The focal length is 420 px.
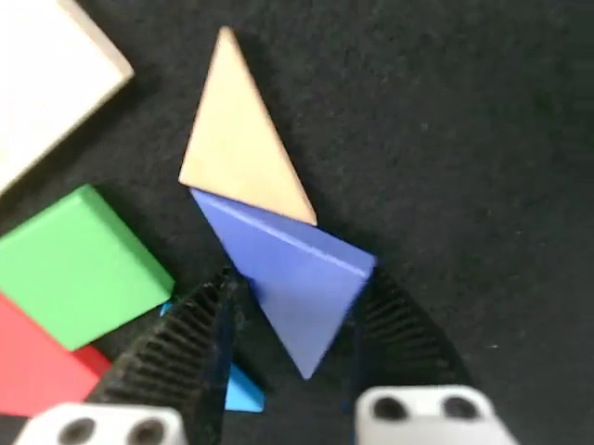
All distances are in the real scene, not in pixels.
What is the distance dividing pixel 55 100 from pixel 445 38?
0.090m

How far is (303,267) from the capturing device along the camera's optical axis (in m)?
0.110

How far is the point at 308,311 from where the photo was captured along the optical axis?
0.391 ft

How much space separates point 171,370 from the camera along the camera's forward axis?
3.45 inches

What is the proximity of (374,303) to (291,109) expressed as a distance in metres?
0.053

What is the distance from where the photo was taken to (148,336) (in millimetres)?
95

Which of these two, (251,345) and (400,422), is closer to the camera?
(400,422)

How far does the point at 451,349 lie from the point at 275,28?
0.081 metres

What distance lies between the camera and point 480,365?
144mm

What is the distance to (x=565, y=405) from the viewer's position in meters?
0.155

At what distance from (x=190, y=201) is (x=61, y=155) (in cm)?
3.3

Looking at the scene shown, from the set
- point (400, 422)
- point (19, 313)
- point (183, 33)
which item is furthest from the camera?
point (19, 313)

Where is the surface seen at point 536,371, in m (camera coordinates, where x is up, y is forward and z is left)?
(-0.054, 0.147, -0.085)

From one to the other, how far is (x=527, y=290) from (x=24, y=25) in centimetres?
15.0

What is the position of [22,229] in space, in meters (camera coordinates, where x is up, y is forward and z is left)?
(-0.003, 0.104, 0.066)

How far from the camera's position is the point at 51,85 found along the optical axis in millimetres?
94

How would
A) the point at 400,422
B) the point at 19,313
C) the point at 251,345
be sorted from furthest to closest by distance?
the point at 251,345
the point at 19,313
the point at 400,422

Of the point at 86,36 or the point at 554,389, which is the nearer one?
the point at 86,36

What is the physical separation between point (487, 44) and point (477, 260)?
6.0 cm

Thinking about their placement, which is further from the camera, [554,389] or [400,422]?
[554,389]

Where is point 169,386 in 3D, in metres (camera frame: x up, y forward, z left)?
(-0.033, 0.083, 0.024)

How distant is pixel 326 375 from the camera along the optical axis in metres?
0.144

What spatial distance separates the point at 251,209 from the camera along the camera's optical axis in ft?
0.359
